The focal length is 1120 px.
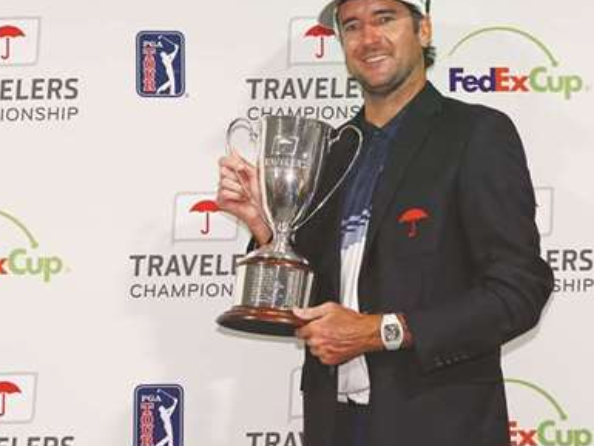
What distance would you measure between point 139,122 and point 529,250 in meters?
1.50

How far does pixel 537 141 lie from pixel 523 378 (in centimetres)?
65

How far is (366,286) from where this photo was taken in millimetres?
2092

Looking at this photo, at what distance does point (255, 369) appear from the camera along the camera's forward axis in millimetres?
3114

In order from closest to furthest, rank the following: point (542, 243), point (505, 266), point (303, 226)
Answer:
point (505, 266), point (303, 226), point (542, 243)

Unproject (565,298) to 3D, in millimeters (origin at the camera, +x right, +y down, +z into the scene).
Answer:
(732, 207, 3033)

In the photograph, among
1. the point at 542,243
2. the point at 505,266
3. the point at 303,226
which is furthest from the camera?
the point at 542,243

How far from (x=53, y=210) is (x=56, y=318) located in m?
0.30

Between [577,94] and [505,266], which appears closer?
[505,266]

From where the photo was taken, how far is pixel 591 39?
3.09 metres

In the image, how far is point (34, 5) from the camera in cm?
330

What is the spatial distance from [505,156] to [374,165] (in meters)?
0.28

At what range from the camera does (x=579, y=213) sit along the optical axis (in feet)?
9.98

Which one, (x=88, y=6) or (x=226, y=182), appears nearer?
(x=226, y=182)

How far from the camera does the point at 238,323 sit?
83.9 inches

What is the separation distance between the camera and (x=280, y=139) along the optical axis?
7.39 ft

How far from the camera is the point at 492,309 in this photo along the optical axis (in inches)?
77.0

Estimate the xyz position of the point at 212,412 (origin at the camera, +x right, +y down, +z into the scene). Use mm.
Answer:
(-233, 523, 3111)

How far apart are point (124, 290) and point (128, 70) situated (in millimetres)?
629

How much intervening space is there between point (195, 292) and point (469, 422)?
1320mm

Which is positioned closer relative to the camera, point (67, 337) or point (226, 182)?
point (226, 182)

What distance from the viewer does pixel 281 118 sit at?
7.39 feet

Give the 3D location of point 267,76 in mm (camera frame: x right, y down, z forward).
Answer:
(-83, -416, 3193)
